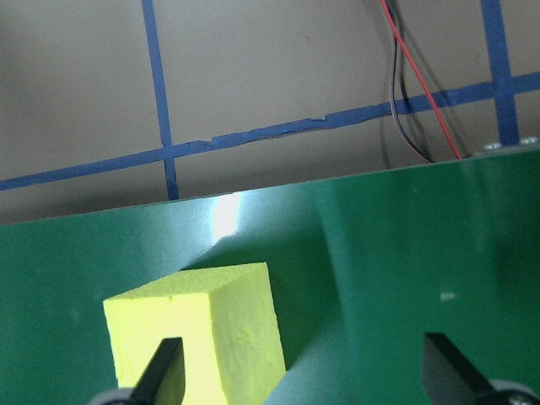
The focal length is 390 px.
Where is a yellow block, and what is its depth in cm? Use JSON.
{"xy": [218, 308], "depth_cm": 16.6}
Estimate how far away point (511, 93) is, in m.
0.23
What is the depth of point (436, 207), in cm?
18.1
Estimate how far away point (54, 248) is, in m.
0.27
